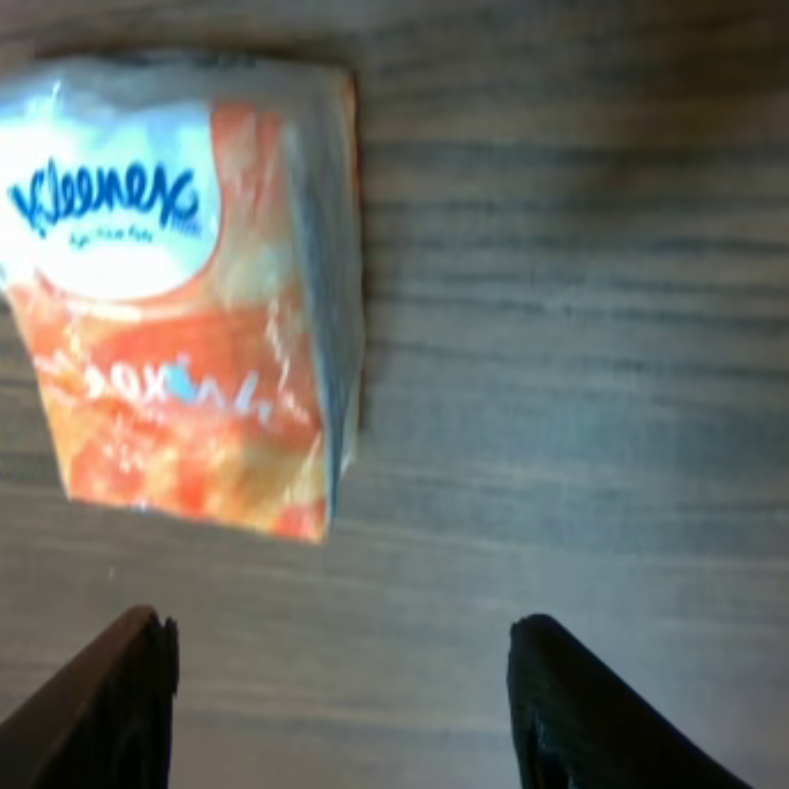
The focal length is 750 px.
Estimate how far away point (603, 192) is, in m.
0.105
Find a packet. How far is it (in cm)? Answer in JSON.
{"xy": [148, 173], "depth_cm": 9.0}
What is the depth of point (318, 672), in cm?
20.7
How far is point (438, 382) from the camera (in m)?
0.134
